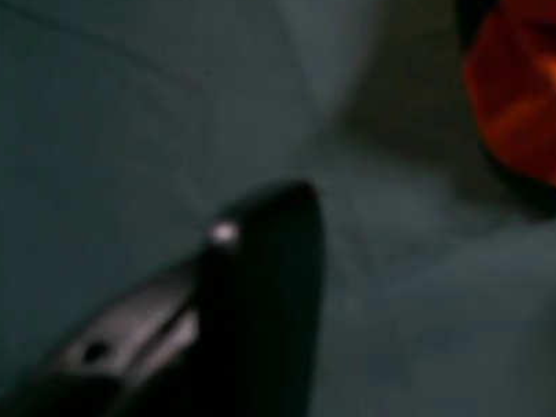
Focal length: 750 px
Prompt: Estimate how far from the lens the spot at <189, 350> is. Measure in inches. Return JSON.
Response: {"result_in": 3.4}

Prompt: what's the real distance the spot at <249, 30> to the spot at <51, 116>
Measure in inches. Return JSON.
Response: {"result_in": 3.4}

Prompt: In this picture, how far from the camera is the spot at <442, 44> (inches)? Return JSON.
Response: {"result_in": 13.0}

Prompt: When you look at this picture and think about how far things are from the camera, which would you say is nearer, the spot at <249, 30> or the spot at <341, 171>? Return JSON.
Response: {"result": "spot at <341, 171>"}

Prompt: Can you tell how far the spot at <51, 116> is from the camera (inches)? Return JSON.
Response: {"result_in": 13.6}

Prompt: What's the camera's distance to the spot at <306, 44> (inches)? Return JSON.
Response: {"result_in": 13.5}

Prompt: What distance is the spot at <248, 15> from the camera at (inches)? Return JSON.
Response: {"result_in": 14.1}

